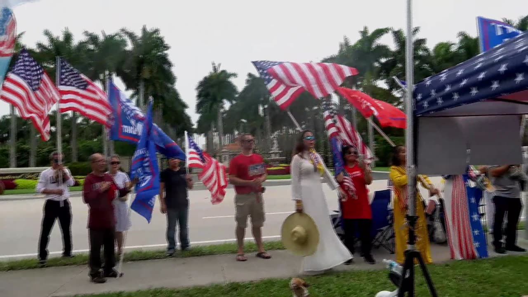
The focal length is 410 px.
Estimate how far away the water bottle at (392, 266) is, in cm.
368.6
